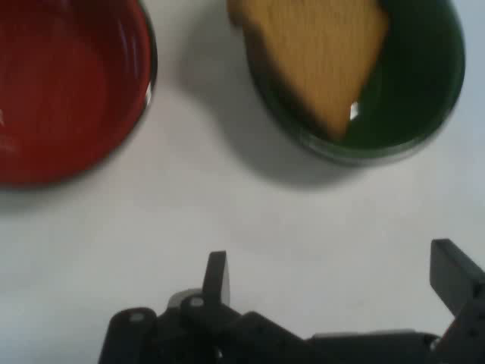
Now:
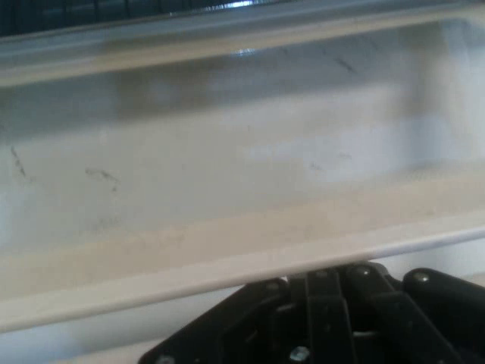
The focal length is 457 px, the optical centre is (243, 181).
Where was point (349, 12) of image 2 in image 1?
out of view
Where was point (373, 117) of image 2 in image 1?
out of view
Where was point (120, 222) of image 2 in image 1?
out of view
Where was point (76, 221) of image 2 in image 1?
out of view
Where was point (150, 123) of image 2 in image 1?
out of view
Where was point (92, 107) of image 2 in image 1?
out of view
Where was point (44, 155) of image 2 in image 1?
out of view
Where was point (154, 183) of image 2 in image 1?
out of view
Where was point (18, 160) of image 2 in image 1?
out of view
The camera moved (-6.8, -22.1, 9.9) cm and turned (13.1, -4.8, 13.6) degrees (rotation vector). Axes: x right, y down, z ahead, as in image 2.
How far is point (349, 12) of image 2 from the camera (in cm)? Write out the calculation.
Same point in image 1: out of view, so can't triangulate
Estimated depth ≈ 38.6 cm
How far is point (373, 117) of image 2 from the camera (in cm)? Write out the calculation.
Same point in image 1: out of view, so can't triangulate
Estimated depth ≈ 38.4 cm
